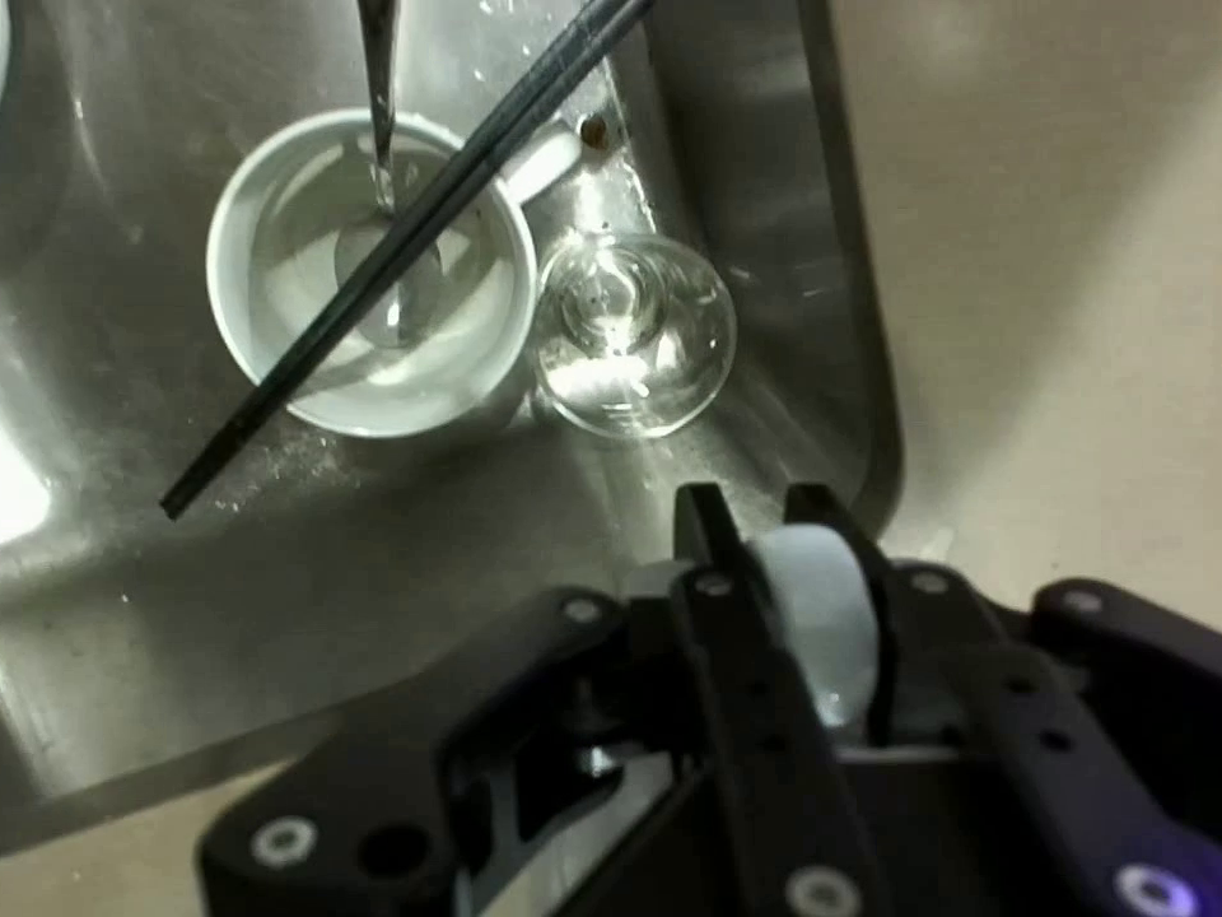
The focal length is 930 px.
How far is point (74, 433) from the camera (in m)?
0.401
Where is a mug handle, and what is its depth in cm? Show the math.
Pixel: (549, 154)
Endpoints: (507, 197), (573, 131)
Apparent size = √((573 - 507)² + (197 - 131)²) = 93 px
Physical size ≈ 3.2 cm
Distance from the camera = focal length × physical size / apparent size = 930 × 3.2 / 93 = 32.0 cm
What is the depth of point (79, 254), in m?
0.378
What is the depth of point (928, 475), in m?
0.251
